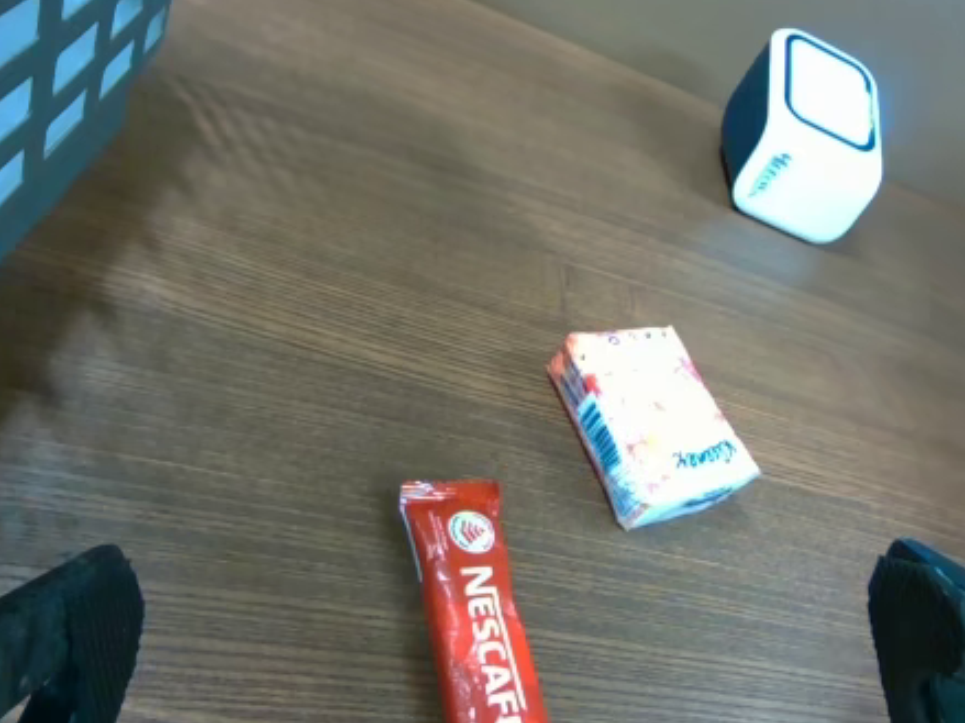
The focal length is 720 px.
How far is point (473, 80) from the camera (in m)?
0.447
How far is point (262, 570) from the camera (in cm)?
19.9
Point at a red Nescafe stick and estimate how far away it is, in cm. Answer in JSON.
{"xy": [491, 691], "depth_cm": 18.8}
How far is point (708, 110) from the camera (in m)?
0.574
